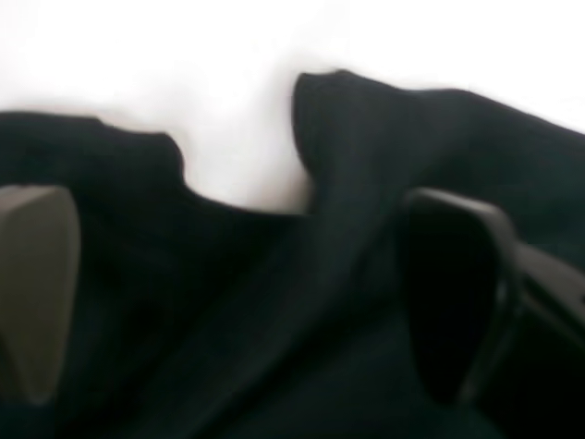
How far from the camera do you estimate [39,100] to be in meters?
0.20

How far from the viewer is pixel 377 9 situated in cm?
26.0

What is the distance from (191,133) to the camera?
217 millimetres

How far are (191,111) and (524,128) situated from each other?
131mm

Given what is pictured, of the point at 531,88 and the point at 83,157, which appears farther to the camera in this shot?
the point at 531,88

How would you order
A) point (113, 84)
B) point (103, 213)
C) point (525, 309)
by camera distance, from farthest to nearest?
point (113, 84)
point (103, 213)
point (525, 309)

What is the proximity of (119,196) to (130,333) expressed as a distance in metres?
0.05

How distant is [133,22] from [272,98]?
0.229ft

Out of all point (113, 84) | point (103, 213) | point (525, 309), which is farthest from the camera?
point (113, 84)

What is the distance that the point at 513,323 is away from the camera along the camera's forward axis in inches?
2.76

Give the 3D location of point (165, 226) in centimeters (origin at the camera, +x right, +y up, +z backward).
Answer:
(-4.2, -0.2, -16.2)

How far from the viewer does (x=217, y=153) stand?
21.8cm

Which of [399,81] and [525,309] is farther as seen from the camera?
[399,81]

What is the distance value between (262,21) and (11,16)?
11.0 centimetres

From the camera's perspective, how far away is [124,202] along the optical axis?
157 mm

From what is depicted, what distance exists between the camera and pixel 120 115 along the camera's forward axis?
209 mm

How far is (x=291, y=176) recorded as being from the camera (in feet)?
0.74

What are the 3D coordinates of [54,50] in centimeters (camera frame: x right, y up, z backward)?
(-10.1, 7.2, -20.9)

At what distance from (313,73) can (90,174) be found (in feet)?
0.40

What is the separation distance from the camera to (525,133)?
0.20 meters

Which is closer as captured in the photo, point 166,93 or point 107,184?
point 107,184

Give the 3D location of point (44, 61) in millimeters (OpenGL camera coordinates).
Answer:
(-105, 67, -207)

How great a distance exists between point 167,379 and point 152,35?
148 millimetres
